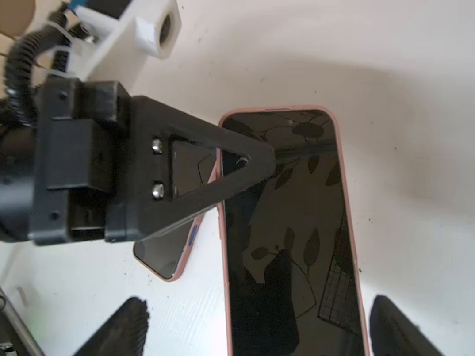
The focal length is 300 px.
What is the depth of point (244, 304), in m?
0.15
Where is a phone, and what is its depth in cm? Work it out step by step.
Position in the image: (295, 254)
Opposite edges: (224, 266), (354, 258)
Span in the image = √((354 - 224)² + (266 - 258)²) = 130 px
Physical span ≈ 6.9 cm
Distance from the camera = focal length · physical span / span in the image = 300 · 6.9 / 130 = 15.9 cm
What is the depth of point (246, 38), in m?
0.37
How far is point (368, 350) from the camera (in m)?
0.15
